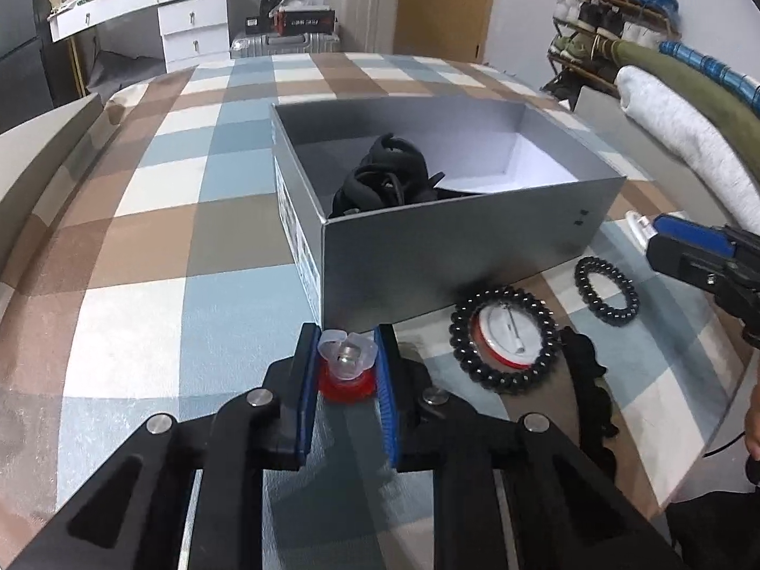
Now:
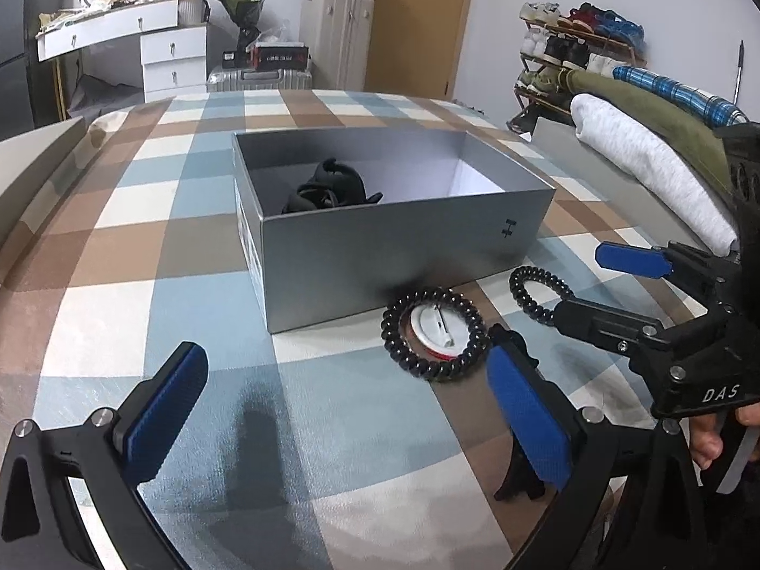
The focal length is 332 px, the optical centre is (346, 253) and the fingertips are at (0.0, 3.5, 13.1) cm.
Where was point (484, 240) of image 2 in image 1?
[557, 232]
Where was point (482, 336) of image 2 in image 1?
[555, 343]
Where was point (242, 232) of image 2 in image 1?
[286, 218]
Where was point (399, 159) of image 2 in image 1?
[454, 132]
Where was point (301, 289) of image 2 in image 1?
[363, 293]
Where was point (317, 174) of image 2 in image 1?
[374, 152]
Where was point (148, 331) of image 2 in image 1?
[182, 340]
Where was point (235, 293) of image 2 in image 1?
[280, 292]
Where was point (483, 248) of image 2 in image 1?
[555, 241]
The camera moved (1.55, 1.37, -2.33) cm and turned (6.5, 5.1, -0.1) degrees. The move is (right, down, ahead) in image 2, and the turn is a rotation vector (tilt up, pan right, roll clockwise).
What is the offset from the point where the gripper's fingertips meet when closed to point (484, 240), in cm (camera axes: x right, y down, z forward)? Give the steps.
Match in image 1: (557, 232)
Lens distortion: too large to triangulate
Depth by eye ≈ 17.5 cm
Right of the camera ≈ 7.8 cm
Down from the camera ≈ -0.8 cm
From the fingertips = (right, down, depth) - fingertips = (7.8, -0.8, 17.5) - (0.0, 3.5, 13.1) = (7.8, -4.3, 4.4) cm
Between the fingers? no
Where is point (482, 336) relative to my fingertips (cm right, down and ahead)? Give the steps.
Match in image 1: (555, 343)
Lens distortion: too large to triangulate
Depth by eye ≈ 14.9 cm
Right of the camera ≈ 6.6 cm
Down from the camera ≈ 4.1 cm
From the fingertips = (right, down, depth) - fingertips = (6.6, 4.1, 14.9) - (0.0, 3.5, 13.1) = (6.6, 0.6, 1.8) cm
Between the fingers? no
